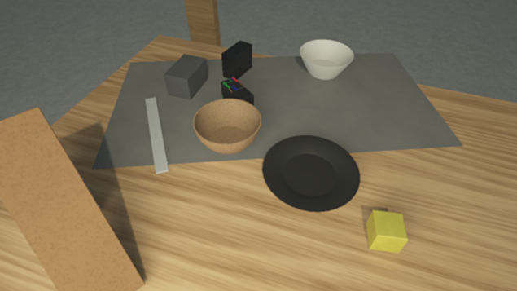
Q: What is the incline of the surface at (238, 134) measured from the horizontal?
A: 0°
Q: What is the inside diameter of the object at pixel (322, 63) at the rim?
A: 110 millimeters
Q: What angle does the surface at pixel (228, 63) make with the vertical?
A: 0°
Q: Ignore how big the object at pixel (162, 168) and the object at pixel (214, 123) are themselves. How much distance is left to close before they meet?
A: 60 millimeters
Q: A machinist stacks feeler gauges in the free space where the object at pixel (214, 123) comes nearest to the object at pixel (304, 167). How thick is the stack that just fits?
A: 28 millimeters
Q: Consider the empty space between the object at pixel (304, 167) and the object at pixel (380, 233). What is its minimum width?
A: 33 millimeters
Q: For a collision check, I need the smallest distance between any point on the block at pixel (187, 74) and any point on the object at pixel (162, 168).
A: 25 millimeters
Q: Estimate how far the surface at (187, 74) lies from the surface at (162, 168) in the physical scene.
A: 195 millimeters
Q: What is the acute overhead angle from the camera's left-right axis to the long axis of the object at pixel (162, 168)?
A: 71°
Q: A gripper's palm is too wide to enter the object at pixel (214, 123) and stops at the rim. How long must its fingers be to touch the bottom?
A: 44 millimeters
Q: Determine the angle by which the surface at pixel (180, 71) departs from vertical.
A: 90°
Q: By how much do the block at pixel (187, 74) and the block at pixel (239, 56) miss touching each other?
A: 30 millimeters
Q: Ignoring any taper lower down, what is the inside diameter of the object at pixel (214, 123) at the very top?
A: 105 millimeters
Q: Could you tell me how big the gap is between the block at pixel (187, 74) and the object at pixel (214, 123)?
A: 79 millimeters
